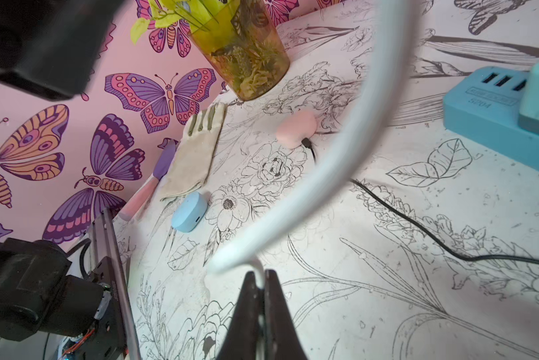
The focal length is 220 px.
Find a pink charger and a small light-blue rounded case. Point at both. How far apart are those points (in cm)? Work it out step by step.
Pink charger: pixel (297, 128), depth ≈ 30.5 cm
Small light-blue rounded case: pixel (189, 214), depth ≈ 32.8 cm
Difference across the image ≈ 19.2 cm
Depth difference = 32.8 − 30.5 = 2.3 cm
Total distance = √(difference across the image² + depth difference²) = √(19.2² + 2.3²) = 19.3 cm
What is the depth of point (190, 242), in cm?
32.7
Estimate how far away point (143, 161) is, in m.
0.634
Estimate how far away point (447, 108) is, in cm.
20.0
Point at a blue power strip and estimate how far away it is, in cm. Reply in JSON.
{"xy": [481, 103], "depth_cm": 18.1}
